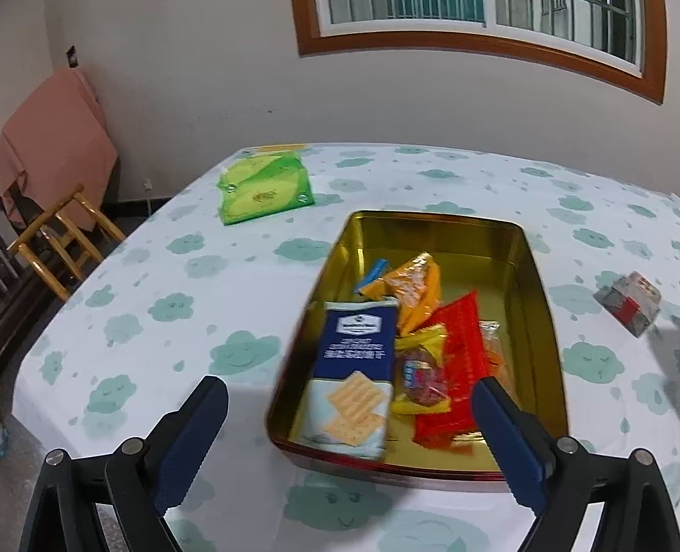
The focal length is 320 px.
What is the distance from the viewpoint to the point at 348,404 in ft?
0.573

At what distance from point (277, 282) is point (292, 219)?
0.126 m

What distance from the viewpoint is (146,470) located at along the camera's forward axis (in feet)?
0.180

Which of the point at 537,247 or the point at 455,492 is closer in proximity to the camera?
the point at 455,492

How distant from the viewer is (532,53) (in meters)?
0.768

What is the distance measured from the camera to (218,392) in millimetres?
96

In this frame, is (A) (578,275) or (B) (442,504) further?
(A) (578,275)

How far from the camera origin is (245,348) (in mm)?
262

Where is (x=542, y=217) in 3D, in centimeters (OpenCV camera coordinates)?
(27.8, -8.5, 36.6)

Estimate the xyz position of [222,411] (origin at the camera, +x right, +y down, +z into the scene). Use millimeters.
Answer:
(-41, 47, 97)

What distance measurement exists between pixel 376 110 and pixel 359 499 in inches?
50.40

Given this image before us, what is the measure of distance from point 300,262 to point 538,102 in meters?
1.151

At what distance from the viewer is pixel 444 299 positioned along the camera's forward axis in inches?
10.90

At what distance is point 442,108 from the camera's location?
3.439ft

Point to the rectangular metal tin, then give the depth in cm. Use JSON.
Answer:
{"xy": [545, 332], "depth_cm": 18.7}

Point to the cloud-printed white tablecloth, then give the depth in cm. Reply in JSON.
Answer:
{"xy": [148, 301], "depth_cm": 32.7}

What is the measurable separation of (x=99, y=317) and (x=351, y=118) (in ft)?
3.881

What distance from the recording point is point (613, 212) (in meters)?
0.367

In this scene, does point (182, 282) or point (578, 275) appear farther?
point (182, 282)
